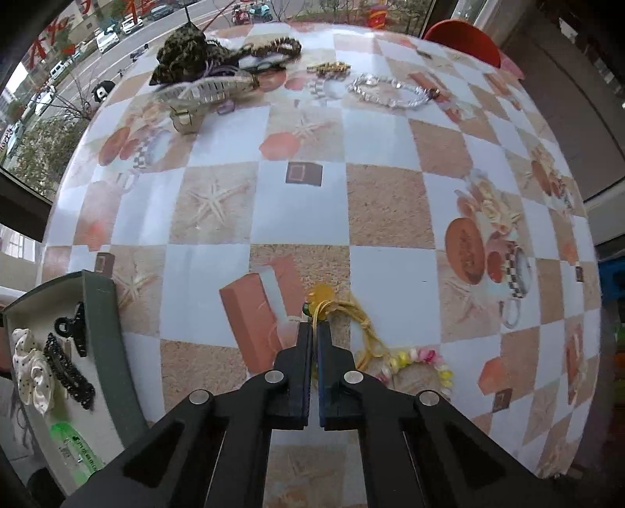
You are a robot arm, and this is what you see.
* **the gold clip near 328,67 depth:** 19.9 cm
* **the surface at 410,341 depth:** 14.6 cm
* **the surface at 154,264 depth:** 14.7 cm
* **the surface at 324,465 depth:** 12.4 cm
* **the surface at 424,399 depth:** 6.3 cm
* **the surface at 170,332 depth:** 13.8 cm
* **the surface at 310,203 depth (from camera):** 16.2 cm
